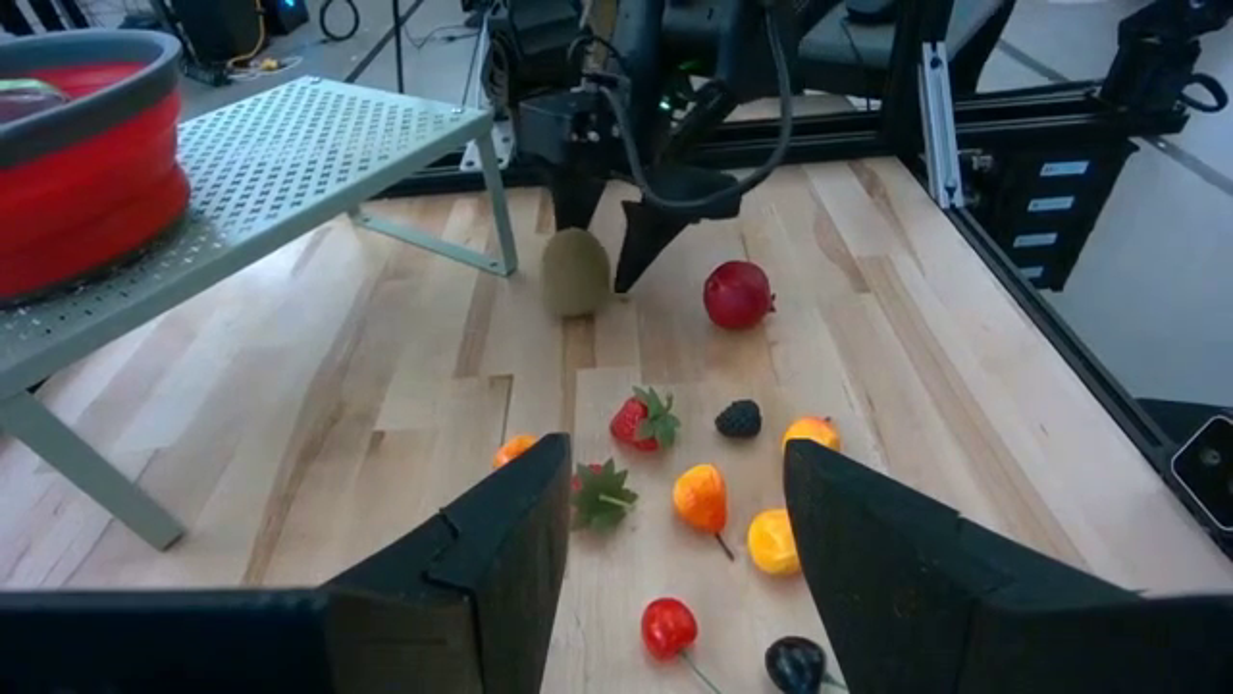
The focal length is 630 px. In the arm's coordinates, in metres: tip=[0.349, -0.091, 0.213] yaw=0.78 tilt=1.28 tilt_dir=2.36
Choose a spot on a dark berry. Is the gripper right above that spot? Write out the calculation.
Dark berry: at (738, 423)
Where the gripper would land: below the image
Offset right in the image ≈ 0.051 m
Offset up in the image ≈ 0.192 m
Image right, in the arm's axes = (cos(yaw), sin(yaw)) = (cos(0.78), sin(0.78)) = (0.711, 0.703)
Image up, in the arm's axes = (-sin(yaw), cos(yaw)) = (-0.703, 0.711)
Move = offset right × image right + offset up × image up = 0.051 × (0.711, 0.703) + 0.192 × (-0.703, 0.711) = (-0.099, 0.172) m
New position = tip + move = (0.349, -0.091) + (-0.099, 0.172) = (0.250, 0.081) m
Length of the move = √((-0.099)² + 0.172²) = 0.198 m
Lined up (within 0.02 m)? 0.198 ≥ 0.02, so no
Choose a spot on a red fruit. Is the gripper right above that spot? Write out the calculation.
Red fruit: at (738, 297)
Where the gripper would land: below the image
Offset right in the image ≈ 0.062 m
Offset up in the image ≈ 0.286 m
Image right, in the arm's axes = (cos(yaw), sin(yaw)) = (cos(0.78), sin(0.78)) = (0.711, 0.703)
Image up, in the arm's axes = (-sin(yaw), cos(yaw)) = (-0.703, 0.711)
Move = offset right × image right + offset up × image up = 0.062 × (0.711, 0.703) + 0.286 × (-0.703, 0.711) = (-0.157, 0.247) m
New position = tip + move = (0.349, -0.091) + (-0.157, 0.247) = (0.192, 0.156) m
Length of the move = √((-0.157)² + 0.247²) = 0.293 m
Lined up (within 0.02 m)? 0.293 ≥ 0.02, so no
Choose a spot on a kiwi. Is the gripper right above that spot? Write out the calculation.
Kiwi: at (575, 270)
Where the gripper would land: below the image
Offset right in the image ≈ -0.052 m
Offset up in the image ≈ 0.330 m
Image right, in the arm's axes = (cos(yaw), sin(yaw)) = (cos(0.78), sin(0.78)) = (0.711, 0.703)
Image up, in the arm's axes = (-sin(yaw), cos(yaw)) = (-0.703, 0.711)
Move = offset right × image right + offset up × image up = -0.052 × (0.711, 0.703) + 0.330 × (-0.703, 0.711) = (-0.269, 0.198) m
New position = tip + move = (0.349, -0.091) + (-0.269, 0.198) = (0.080, 0.107) m
Length of the move = √((-0.269)² + 0.198²) = 0.334 m
Lined up (within 0.02 m)? 0.334 ≥ 0.02, so no
